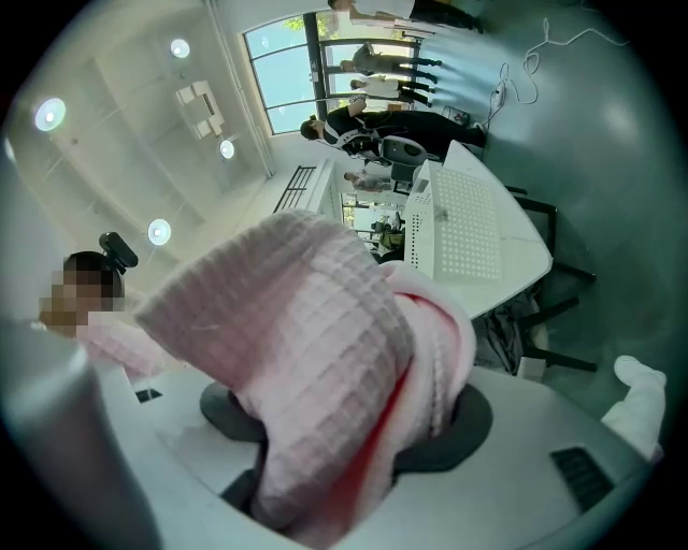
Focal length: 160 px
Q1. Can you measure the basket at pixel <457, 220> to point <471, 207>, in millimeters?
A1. about 74 mm

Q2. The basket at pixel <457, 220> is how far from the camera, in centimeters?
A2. about 36.3 cm

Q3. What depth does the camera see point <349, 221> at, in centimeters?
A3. about 636.3 cm

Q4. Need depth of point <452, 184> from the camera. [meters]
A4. about 0.378 m

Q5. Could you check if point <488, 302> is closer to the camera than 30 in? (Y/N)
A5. Y

